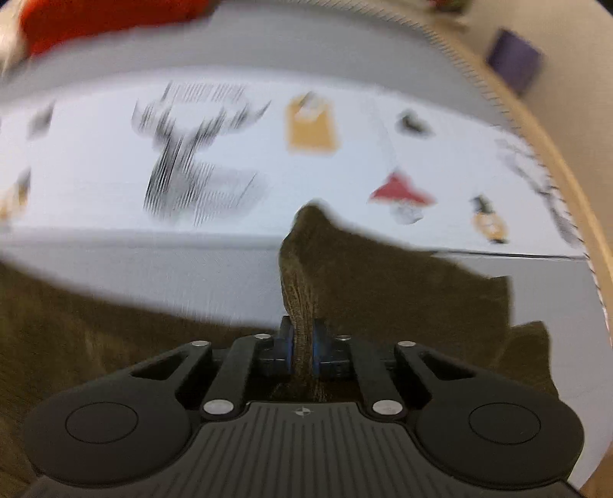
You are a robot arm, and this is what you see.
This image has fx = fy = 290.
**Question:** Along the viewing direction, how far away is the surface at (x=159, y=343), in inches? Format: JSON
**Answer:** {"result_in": 6.3}

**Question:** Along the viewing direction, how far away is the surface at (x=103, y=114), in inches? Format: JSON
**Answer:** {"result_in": 11.4}

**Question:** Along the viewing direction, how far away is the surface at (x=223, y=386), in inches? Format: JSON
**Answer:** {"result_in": 2.6}

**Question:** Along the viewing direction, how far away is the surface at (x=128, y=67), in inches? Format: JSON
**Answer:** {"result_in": 14.1}

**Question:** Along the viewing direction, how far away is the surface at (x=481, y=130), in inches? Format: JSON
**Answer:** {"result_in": 16.9}

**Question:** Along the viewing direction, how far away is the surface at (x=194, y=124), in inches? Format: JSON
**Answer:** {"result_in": 11.6}

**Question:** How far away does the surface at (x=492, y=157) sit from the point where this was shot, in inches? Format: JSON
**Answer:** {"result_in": 15.3}

